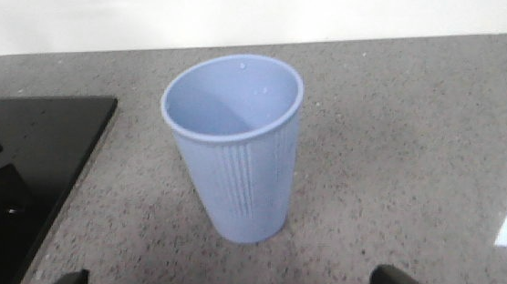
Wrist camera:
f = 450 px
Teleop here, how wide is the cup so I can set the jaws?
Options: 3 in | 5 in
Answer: 3 in
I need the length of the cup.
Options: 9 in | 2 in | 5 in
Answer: 5 in
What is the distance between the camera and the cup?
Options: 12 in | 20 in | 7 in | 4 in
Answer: 12 in
